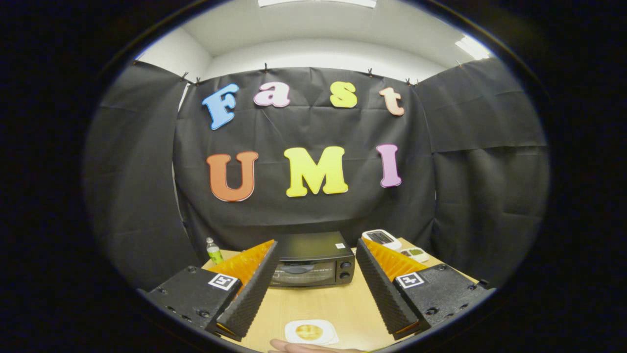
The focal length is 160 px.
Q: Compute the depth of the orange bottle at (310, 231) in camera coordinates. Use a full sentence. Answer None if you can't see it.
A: None
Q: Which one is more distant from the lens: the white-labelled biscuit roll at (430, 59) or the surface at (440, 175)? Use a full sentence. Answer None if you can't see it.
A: None
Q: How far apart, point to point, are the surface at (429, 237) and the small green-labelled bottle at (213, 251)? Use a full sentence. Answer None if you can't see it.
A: The straight-line distance between the surface at (429, 237) and the small green-labelled bottle at (213, 251) is 1436mm.
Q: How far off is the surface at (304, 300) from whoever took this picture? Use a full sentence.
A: The distance between the lens and the surface at (304, 300) is 414mm.
